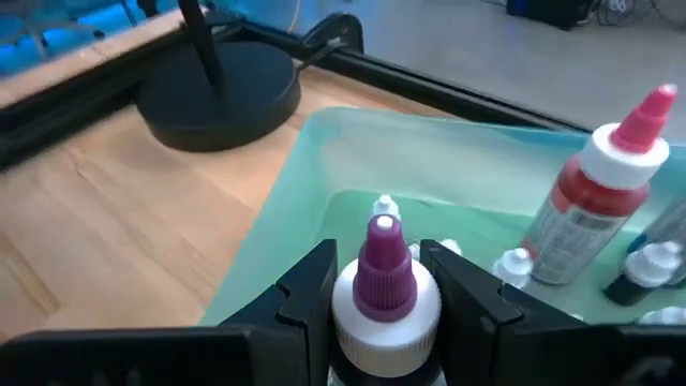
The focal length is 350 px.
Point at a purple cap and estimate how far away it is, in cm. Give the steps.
Position in the image: (384, 284)
Edge pixels: (385, 214), (385, 321)
Size in pixels = 321 - 214 = 107 px
Actual size ~ 2.5 cm
Depth = focal length * actual size / size in pixels = 350 * 2.5 / 107 = 8.2 cm
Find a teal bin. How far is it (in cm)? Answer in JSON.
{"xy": [465, 173], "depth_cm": 25.9}
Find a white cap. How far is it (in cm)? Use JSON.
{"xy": [512, 267], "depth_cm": 17.6}
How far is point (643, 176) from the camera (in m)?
0.138
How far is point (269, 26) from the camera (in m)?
0.425
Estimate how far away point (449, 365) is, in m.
0.081
